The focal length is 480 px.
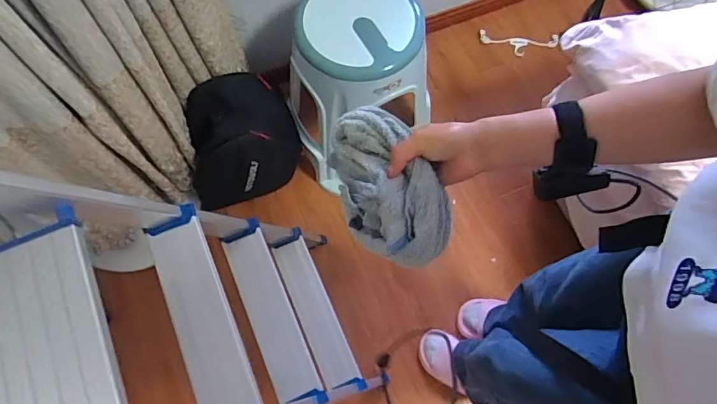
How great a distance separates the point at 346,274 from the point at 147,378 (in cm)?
62.0

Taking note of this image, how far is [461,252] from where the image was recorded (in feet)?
4.700

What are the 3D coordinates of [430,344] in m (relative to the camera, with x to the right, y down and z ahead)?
(0.193, 0.383, 1.283)

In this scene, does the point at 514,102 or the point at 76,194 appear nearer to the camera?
the point at 76,194

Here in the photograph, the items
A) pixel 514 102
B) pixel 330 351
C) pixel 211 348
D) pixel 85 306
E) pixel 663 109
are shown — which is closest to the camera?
pixel 663 109

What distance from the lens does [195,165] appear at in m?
1.282

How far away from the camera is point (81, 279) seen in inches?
21.46

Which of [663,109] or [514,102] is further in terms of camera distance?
[514,102]

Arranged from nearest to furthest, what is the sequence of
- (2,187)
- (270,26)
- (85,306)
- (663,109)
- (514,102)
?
(663,109)
(2,187)
(85,306)
(270,26)
(514,102)

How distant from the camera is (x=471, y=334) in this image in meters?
1.277

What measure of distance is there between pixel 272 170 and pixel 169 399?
0.696 meters

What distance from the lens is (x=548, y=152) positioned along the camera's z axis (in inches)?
18.20

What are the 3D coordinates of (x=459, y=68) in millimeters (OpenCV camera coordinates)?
(357, -472, 1688)

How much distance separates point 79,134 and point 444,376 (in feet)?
3.333

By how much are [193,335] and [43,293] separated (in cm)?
25.7

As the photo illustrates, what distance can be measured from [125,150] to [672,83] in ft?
3.104

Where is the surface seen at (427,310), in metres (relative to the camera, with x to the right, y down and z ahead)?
(0.203, 0.318, 1.400)

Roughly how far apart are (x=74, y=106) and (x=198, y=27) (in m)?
0.346

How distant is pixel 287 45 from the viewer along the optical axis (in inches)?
57.19

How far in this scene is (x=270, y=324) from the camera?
104.2cm

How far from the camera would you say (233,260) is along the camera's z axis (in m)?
1.022

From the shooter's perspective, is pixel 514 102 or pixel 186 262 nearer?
pixel 186 262

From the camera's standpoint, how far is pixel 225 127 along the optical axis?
1.212 meters
